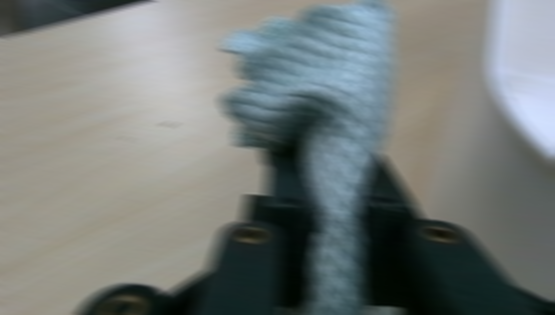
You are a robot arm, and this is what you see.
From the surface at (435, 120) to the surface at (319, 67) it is 21.8 centimeters.
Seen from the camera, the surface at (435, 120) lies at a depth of 27.8 centimeters.
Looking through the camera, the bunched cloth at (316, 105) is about 8.8 centimeters away.
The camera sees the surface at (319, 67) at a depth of 9.1 centimeters.
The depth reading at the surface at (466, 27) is 35.4 centimeters.
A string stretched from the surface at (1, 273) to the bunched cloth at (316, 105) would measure 23.1 centimeters.
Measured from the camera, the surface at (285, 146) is 10.1 centimeters away.
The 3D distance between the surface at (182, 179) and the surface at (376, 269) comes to 19.9 centimeters.
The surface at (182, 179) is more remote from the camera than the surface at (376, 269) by 17.9 centimeters.
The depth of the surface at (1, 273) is 22.3 centimeters.
